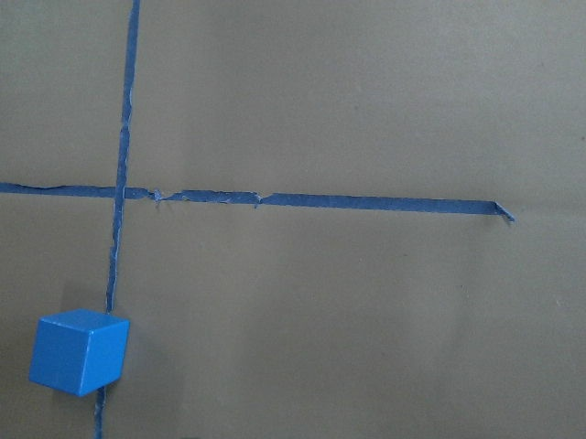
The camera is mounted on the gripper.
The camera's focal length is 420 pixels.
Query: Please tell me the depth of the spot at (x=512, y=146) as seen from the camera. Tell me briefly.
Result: I'd say 31 cm.
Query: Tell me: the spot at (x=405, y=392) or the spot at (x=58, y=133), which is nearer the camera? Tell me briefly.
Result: The spot at (x=405, y=392) is closest.
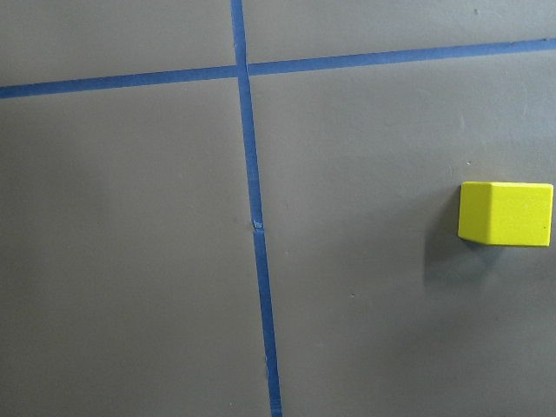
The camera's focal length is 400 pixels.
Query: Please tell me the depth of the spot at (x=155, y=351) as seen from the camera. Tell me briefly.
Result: I'd say 35 cm.
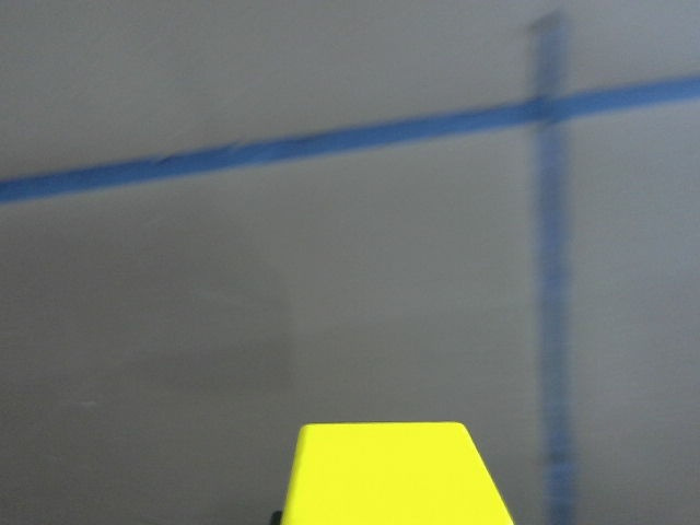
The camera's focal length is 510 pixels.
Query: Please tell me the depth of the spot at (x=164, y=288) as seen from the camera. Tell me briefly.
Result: I'd say 21 cm.
